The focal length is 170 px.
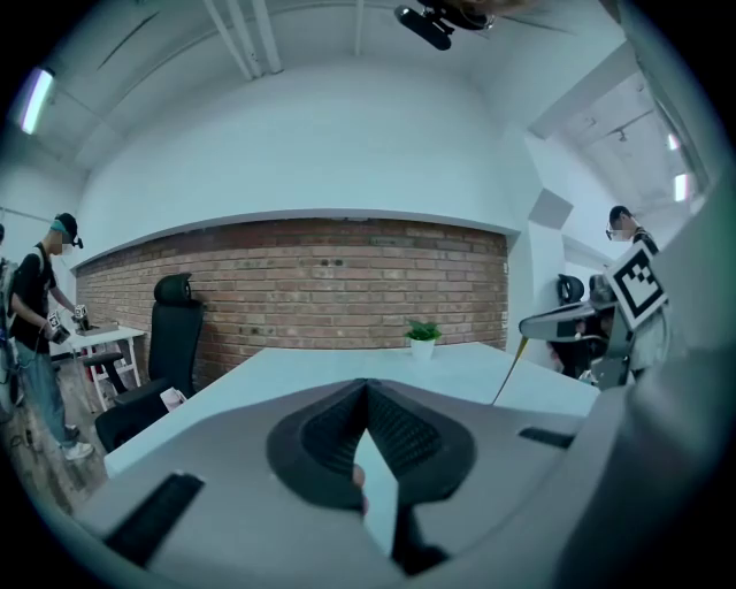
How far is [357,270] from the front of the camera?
868 mm

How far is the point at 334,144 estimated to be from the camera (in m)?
0.721

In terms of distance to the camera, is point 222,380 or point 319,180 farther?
point 319,180

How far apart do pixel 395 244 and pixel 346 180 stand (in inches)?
15.75

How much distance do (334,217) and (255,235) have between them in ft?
1.441

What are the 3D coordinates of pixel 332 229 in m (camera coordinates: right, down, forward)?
(-0.184, -0.337, 0.858)

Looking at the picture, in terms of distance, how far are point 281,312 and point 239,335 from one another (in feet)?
0.940

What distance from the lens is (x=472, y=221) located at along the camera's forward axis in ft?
2.610

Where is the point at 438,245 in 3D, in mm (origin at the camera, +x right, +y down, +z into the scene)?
(391, -272, 910)

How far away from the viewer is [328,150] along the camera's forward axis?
28.31 inches

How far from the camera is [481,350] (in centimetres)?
77.3

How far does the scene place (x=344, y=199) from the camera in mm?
726

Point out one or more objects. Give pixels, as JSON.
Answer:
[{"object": "spoon", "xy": [508, 372]}]

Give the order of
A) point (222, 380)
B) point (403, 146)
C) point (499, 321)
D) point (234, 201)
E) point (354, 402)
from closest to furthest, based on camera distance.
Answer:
point (354, 402) → point (222, 380) → point (234, 201) → point (403, 146) → point (499, 321)

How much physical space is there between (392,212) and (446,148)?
0.568 meters

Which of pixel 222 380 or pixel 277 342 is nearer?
pixel 222 380

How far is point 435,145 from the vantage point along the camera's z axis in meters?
0.771

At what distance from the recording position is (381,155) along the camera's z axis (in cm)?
74.2
